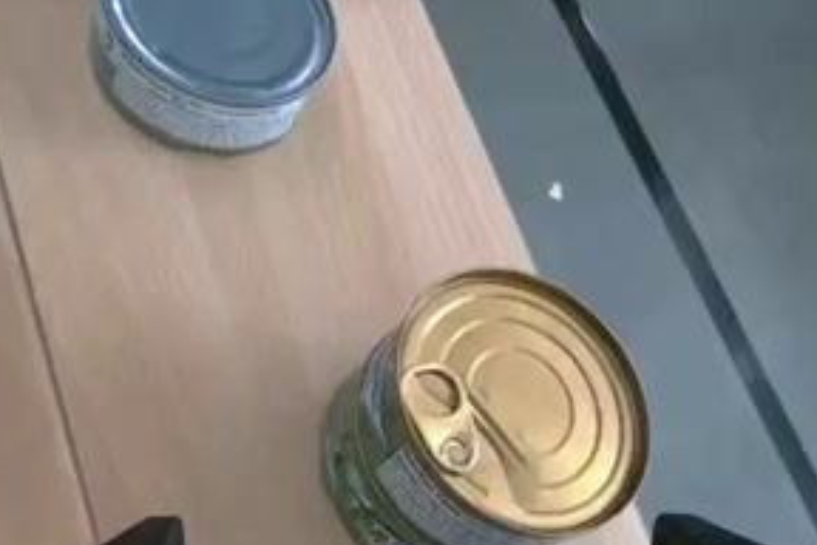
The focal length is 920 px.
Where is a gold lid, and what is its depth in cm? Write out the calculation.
Pixel: (526, 407)
Opposite edges: (459, 277), (584, 526)
Span in the image = sqrt((584 - 459)^2 + (526 - 277)^2) = 279 px
Physical span ≈ 8.2 cm
Depth = focal length * physical span / span in the image = 920 * 8.2 / 279 = 27.0 cm
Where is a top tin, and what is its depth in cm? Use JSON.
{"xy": [217, 9], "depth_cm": 32.0}
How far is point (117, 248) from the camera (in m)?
0.310
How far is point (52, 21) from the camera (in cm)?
33.3
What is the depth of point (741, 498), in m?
1.719
